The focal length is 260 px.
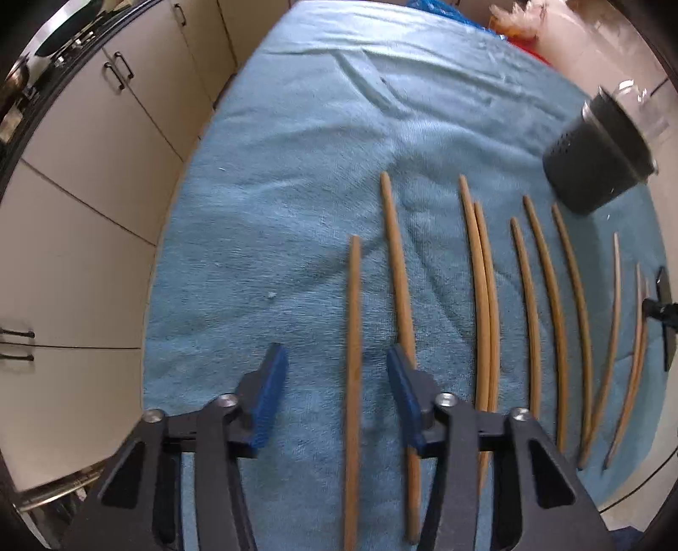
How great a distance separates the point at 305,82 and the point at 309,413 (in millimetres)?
235

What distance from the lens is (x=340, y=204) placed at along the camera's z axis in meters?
0.144

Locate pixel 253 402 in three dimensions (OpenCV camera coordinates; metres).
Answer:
(-0.027, 0.039, 0.075)

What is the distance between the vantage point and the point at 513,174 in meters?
0.157

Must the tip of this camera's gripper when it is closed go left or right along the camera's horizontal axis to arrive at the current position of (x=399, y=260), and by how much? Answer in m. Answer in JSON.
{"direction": "right", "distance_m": 0.034}

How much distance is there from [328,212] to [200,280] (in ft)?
0.269

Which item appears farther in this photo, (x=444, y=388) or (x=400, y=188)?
(x=400, y=188)

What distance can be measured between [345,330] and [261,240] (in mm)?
66

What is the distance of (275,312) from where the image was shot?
5.14 inches

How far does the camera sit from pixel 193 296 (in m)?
0.130

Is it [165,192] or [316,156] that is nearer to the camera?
[316,156]

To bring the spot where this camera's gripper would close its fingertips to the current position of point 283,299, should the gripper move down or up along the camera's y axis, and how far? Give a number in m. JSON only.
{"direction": "up", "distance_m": 0.026}

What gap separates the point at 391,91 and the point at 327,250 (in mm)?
151

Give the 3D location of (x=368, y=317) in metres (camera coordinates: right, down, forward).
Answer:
(0.016, 0.018, 0.132)

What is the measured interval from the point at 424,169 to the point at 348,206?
0.059 m

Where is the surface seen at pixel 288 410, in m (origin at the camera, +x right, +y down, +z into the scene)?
(-0.025, 0.066, 0.121)

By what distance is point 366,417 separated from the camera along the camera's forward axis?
0.399 feet

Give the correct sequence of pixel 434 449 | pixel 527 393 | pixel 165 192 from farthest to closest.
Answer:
pixel 165 192 > pixel 527 393 > pixel 434 449

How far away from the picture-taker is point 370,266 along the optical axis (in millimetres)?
138

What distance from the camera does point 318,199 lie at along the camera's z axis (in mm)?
144

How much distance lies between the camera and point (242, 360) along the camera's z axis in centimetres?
12.5

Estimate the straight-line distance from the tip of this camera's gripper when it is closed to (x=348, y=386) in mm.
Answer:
19

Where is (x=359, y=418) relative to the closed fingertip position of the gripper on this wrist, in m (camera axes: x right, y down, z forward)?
(0.012, 0.035, -0.010)

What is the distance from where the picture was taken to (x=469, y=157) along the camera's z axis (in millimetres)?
156

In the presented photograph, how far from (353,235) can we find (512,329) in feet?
0.376

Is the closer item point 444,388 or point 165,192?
point 444,388

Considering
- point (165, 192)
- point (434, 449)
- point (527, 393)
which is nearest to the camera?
point (434, 449)
